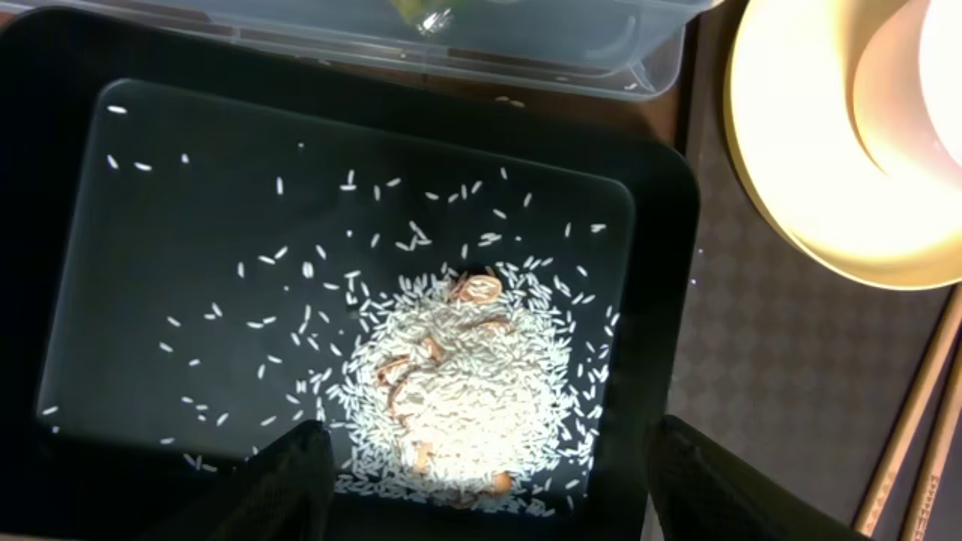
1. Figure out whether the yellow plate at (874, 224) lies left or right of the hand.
right
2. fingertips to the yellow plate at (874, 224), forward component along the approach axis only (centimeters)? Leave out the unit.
16.8
